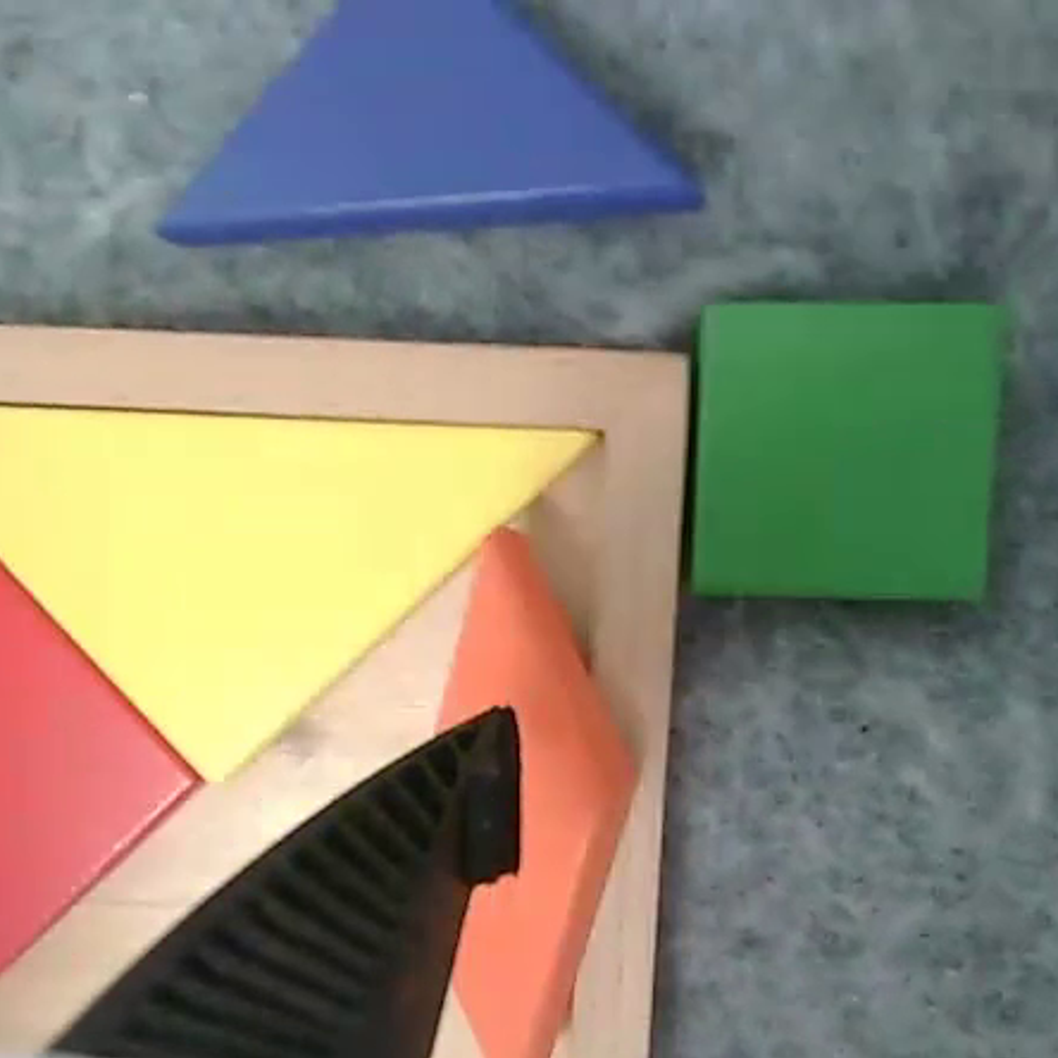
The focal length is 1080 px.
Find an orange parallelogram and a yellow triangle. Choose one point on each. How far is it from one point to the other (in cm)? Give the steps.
Orange parallelogram: pixel (556, 789), depth ≈ 13.8 cm
Yellow triangle: pixel (213, 549), depth ≈ 14.7 cm
Offset in the image plane ≈ 5.6 cm
Depth offset = 14.7 − 13.8 = 0.9 cm
Straight-line distance = √(offset in the image plane² + depth offset²) = √(5.6² + 0.9²) = 5.7 cm
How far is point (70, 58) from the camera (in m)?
0.153
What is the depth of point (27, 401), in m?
0.148
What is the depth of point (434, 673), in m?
0.152
